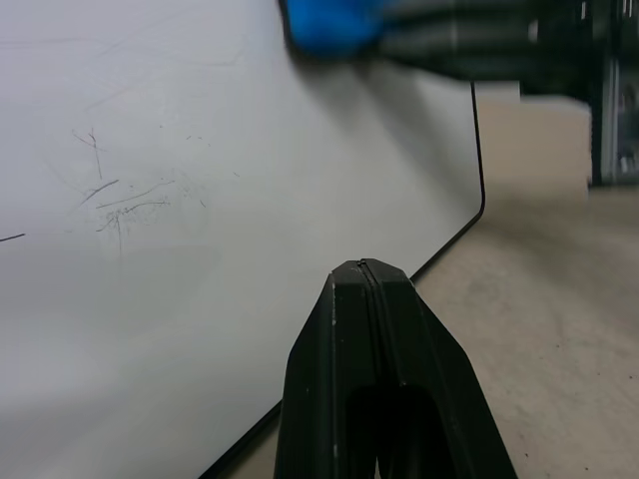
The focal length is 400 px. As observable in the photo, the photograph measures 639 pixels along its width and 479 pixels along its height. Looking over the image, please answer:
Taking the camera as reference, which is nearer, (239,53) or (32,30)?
(32,30)

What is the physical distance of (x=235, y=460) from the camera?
126 millimetres

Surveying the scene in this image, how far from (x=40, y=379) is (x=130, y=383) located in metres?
0.020

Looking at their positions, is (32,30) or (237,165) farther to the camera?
(237,165)

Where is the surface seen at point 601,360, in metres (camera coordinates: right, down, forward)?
(0.119, 0.051, 0.164)

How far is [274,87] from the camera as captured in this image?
5.12 inches

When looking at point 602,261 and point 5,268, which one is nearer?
point 5,268

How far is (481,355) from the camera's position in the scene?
17.1cm

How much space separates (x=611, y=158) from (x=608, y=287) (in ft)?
0.310

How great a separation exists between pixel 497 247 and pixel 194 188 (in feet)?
0.645

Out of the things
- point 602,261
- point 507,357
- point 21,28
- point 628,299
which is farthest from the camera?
point 602,261

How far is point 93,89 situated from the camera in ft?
0.306

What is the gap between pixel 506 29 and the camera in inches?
5.36

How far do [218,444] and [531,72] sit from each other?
171mm

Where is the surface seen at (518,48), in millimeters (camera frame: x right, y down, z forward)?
(71, -69, 139)

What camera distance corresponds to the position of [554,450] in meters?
0.133

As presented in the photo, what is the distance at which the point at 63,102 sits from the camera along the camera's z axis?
0.089 metres

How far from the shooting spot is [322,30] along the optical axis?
0.418 feet

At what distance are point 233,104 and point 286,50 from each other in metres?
0.030

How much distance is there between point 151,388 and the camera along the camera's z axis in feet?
0.342

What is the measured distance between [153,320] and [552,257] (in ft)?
0.727

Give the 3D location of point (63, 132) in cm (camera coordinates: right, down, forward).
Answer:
(-5.9, -2.5, 9.0)

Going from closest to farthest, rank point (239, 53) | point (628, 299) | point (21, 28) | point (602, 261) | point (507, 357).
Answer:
point (21, 28) → point (239, 53) → point (507, 357) → point (628, 299) → point (602, 261)
